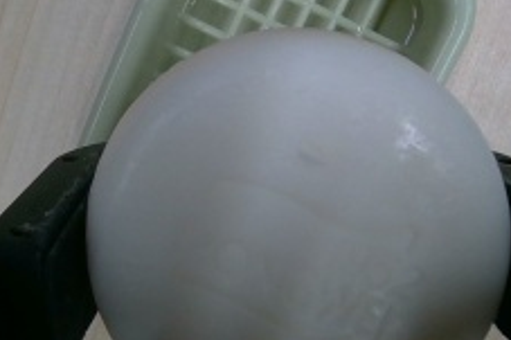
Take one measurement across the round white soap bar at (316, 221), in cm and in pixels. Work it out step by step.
Physical span: about 6.4 cm
Opposite edges: (88, 221), (507, 221)
Span in pixels = 507 - 88 = 419 px
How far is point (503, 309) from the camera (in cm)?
8.2
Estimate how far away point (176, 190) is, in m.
0.070
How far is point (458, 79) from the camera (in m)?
0.161
